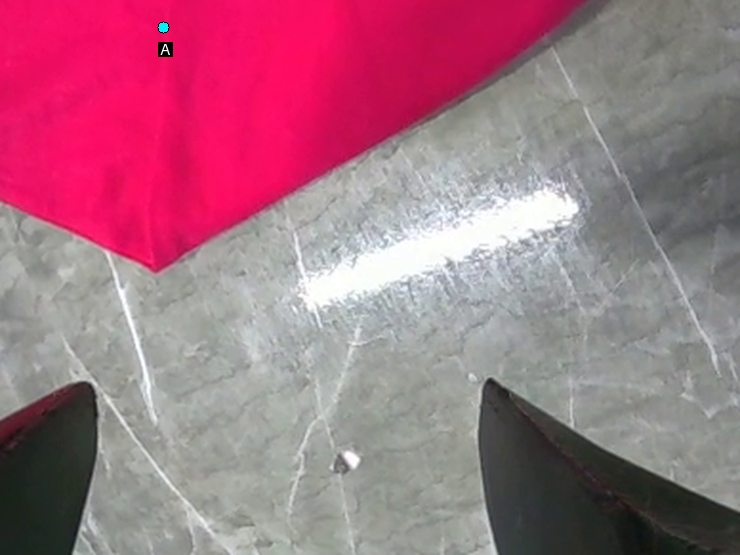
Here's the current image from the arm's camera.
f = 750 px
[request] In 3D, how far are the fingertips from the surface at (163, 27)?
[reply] 11.2 cm in a straight line.
